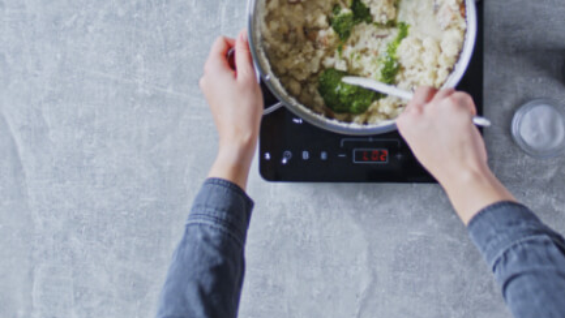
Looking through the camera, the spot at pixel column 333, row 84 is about 1.00 m away.
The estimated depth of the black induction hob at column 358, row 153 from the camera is 1.07 m.
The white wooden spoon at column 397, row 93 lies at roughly 0.97 m from the camera.
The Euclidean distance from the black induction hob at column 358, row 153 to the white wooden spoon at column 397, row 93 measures 0.13 m.
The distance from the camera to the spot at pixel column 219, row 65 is 0.99 m.
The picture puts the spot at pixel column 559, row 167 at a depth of 1.13 m.
